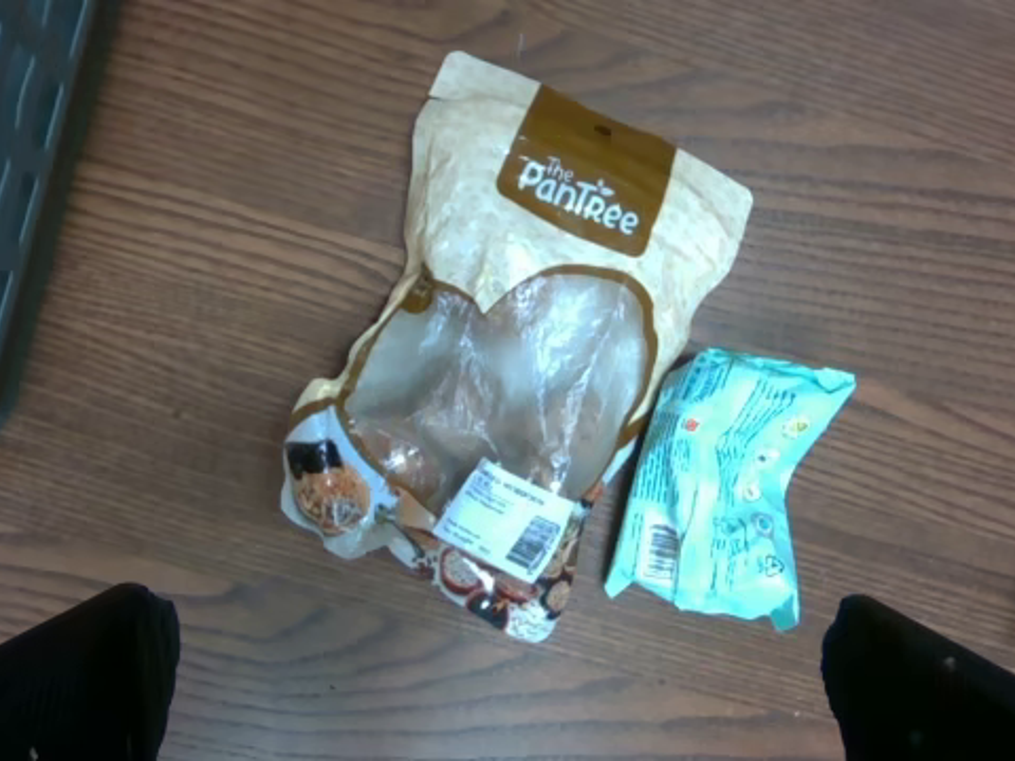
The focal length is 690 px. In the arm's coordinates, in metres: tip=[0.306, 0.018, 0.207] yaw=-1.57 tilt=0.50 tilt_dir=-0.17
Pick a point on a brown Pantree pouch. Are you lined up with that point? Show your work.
Brown Pantree pouch: pixel (457, 444)
Spot straight below the gripper: (449, 483)
Gap right in the image ≈ 0.003 m
Gap up in the image ≈ 0.016 m
Image right, in the arm's axes = (cos(yaw), sin(yaw)) = (cos(-1.57), sin(-1.57)) = (0.001, -1.000)
Image up, in the arm's axes = (-sin(yaw), cos(yaw)) = (1.000, 0.001)
Move = gap right × image right + gap up × image up = 0.003 × (0.001, -1.000) + 0.016 × (1.000, 0.001) = (0.016, -0.003) m
New position = tip + move = (0.306, 0.018) + (0.016, -0.003) = (0.322, 0.015) m
Distance to move = √(0.016² + (-0.003)²) = 0.016 m
Lined up (within 0.02 m)? 0.016 < 0.02, so yes
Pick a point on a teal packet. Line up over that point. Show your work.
Teal packet: pixel (749, 404)
Spot straight below the gripper: (449, 483)
Gap right in the image ≈ 0.124 m
Gap up in the image ≈ 0.034 m
Image right, in the arm's axes = (cos(yaw), sin(yaw)) = (cos(-1.57), sin(-1.57)) = (0.001, -1.000)
Image up, in the arm's axes = (-sin(yaw), cos(yaw)) = (1.000, 0.001)
Move = gap right × image right + gap up × image up = 0.124 × (0.001, -1.000) + 0.034 × (1.000, 0.001) = (0.034, -0.124) m
New position = tip + move = (0.306, 0.018) + (0.034, -0.124) = (0.340, -0.106) m
Distance to move = √(0.034² + (-0.124)²) = 0.129 m
Already lined up (within 0.02 m)? 0.129 ≥ 0.02, so no
